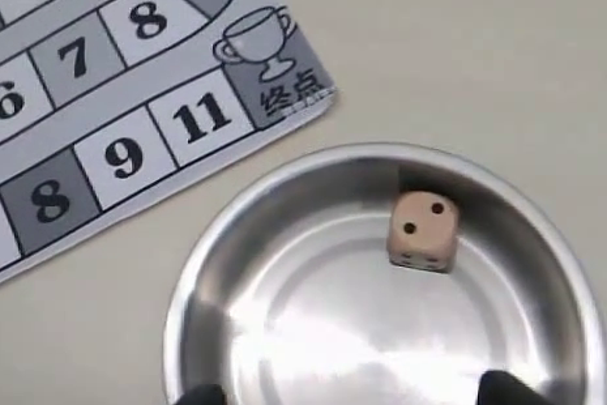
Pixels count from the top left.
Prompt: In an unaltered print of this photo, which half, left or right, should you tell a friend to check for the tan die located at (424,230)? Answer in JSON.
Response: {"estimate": "right"}

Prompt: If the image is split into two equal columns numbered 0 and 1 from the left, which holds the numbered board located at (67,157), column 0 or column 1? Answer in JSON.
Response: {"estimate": "column 0"}

